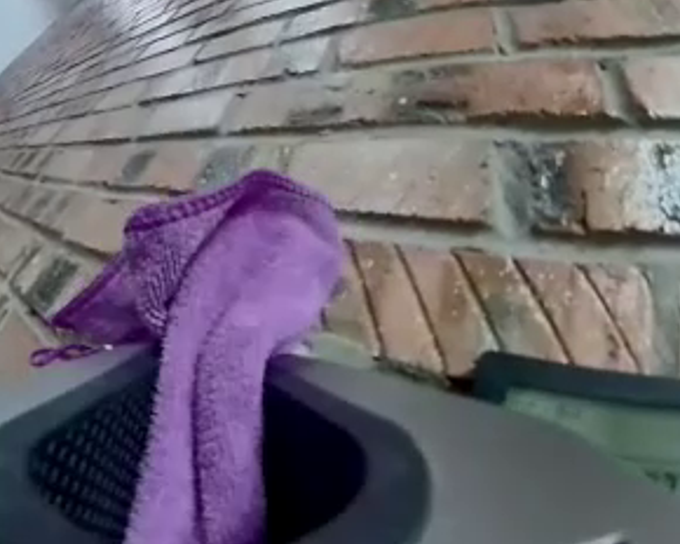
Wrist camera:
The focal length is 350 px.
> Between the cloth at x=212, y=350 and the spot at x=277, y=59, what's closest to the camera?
cloth at x=212, y=350
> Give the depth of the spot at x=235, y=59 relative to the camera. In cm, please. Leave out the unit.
29.3
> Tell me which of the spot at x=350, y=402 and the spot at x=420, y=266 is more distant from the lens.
spot at x=420, y=266
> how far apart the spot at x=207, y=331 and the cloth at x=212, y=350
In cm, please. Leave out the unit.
0.5
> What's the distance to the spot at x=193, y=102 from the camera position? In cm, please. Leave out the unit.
28.0
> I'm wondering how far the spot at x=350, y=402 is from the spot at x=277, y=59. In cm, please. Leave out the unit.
28.3
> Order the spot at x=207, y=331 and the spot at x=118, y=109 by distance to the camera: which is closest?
spot at x=207, y=331
